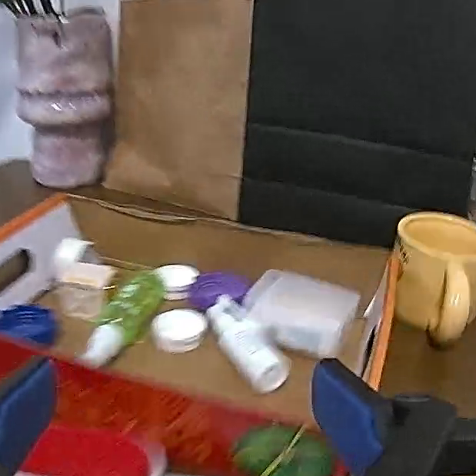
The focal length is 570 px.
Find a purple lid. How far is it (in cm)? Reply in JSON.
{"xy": [220, 288], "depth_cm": 50.0}
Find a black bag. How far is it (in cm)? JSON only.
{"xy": [366, 94], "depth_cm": 55.5}
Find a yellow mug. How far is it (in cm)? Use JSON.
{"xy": [443, 279], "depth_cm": 45.0}
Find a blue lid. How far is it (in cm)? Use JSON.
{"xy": [25, 323], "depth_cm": 45.0}
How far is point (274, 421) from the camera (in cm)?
29.2
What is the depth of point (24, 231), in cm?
51.0
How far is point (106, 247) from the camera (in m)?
0.57
